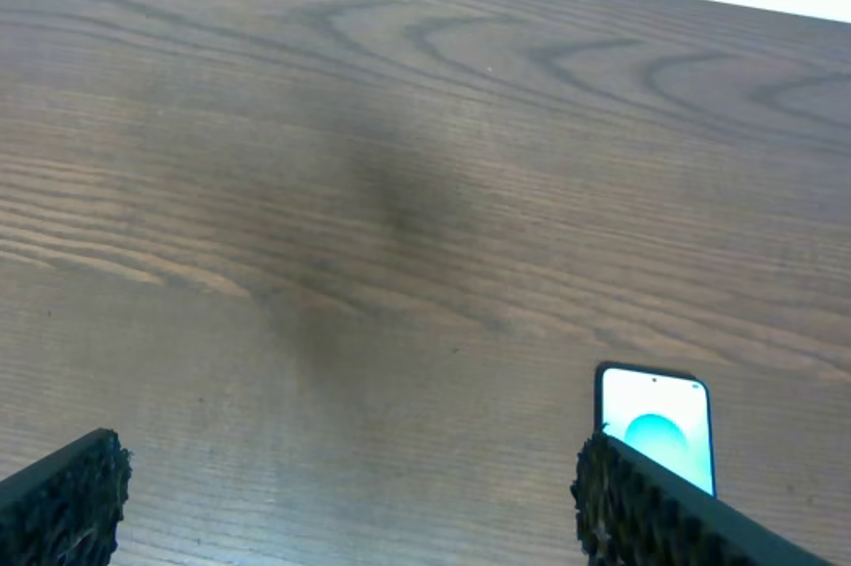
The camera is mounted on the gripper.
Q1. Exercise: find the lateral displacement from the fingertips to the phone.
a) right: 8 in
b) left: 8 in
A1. a

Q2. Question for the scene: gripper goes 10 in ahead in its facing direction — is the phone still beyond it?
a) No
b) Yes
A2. a

